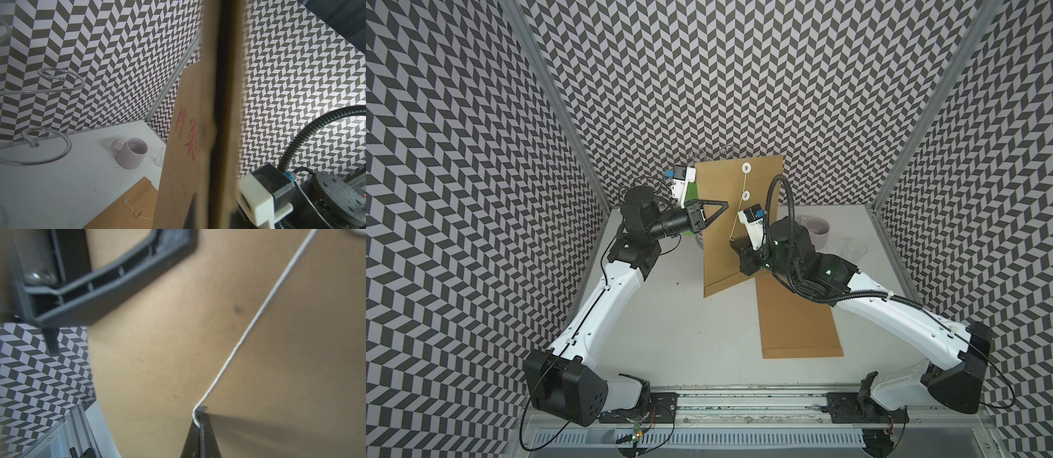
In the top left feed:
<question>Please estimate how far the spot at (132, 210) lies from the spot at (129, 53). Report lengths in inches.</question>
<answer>20.7 inches</answer>
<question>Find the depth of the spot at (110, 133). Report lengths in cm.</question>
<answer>60.4 centimeters</answer>
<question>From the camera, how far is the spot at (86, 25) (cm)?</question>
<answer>32.9 centimeters</answer>
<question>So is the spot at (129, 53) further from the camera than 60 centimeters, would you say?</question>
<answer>no</answer>
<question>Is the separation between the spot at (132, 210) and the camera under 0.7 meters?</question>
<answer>yes</answer>
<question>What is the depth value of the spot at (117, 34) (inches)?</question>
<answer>15.6 inches</answer>
